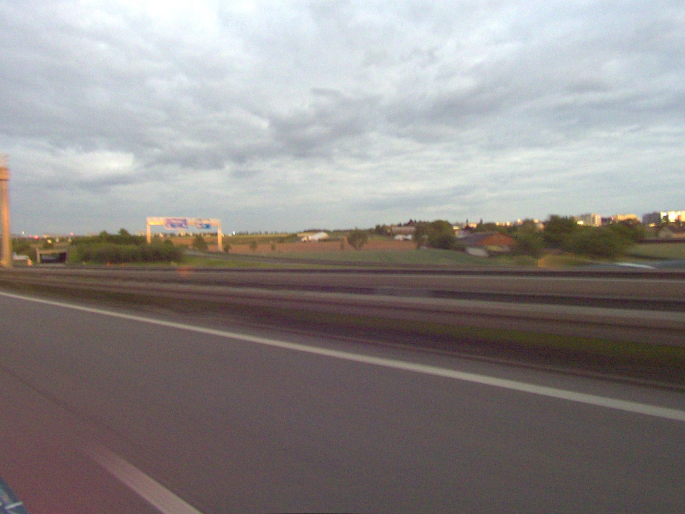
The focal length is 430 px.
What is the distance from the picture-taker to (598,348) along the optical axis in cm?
612

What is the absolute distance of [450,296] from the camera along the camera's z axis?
9948mm

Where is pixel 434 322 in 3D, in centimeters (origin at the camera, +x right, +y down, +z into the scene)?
(145, 101, 688)

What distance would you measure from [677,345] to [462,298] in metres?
4.91

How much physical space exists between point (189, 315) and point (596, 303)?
1083 cm

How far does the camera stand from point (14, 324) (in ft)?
34.2

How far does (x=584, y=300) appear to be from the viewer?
836 centimetres

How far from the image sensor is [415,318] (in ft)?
23.3

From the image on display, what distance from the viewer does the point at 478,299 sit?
9.55 m

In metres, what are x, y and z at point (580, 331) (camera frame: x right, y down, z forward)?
(2.99, 0.91, 5.57)

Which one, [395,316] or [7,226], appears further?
[7,226]

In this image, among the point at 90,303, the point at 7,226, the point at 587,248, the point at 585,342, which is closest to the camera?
the point at 585,342

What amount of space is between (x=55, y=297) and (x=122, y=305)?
6083 millimetres

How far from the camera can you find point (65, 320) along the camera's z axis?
36.6 ft

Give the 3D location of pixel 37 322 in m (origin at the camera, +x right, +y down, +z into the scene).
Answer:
(-8.02, 1.67, 10.80)

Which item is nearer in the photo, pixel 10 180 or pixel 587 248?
pixel 10 180

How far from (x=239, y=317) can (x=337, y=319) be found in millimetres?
3058

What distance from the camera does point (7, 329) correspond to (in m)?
9.55

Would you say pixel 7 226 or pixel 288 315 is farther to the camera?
pixel 7 226

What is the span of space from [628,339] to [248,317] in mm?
7990

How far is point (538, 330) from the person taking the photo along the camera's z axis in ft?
19.4

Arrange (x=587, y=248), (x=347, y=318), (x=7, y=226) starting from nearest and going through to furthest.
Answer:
(x=347, y=318) → (x=7, y=226) → (x=587, y=248)

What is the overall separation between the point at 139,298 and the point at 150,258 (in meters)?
63.2
